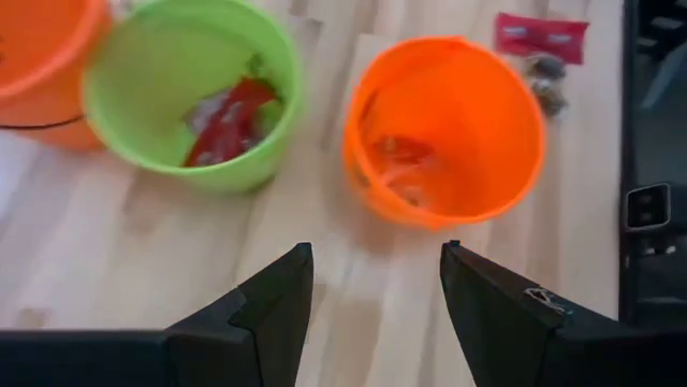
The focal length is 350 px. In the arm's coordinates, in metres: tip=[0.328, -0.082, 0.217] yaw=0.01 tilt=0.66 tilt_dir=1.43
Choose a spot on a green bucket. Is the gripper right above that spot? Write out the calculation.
Green bucket: at (173, 57)
Spot straight below the gripper: (330, 288)
Offset right in the image ~ -0.144 m
Offset up in the image ~ 0.189 m
Image right, in the arm's axes = (cos(yaw), sin(yaw)) = (cos(0.01), sin(0.01)) = (1.000, 0.010)
Image up, in the arm's axes = (-sin(yaw), cos(yaw)) = (-0.010, 1.000)
Move = offset right * image right + offset up * image up = -0.144 * (1.000, 0.010) + 0.189 * (-0.010, 1.000) = (-0.146, 0.188) m
New position = tip + move = (0.328, -0.082) + (-0.146, 0.188) = (0.182, 0.106) m
Length of the move = sqrt((-0.146)**2 + 0.188**2) = 0.238 m
Lined up (within 0.02 m)? 0.238 >= 0.02, so no
